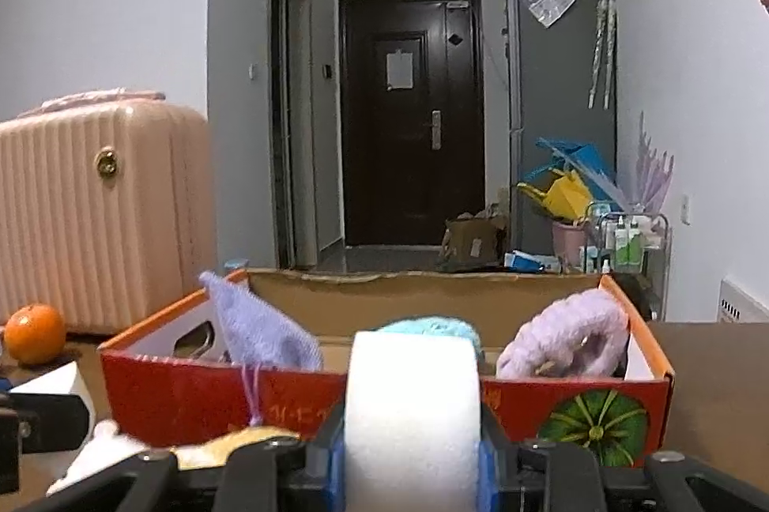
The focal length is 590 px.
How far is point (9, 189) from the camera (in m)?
0.51
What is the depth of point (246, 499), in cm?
7.7
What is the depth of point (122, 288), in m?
0.52
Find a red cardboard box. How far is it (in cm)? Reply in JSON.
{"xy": [567, 406], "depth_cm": 28.0}
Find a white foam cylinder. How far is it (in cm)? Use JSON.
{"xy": [411, 438], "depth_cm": 11.6}
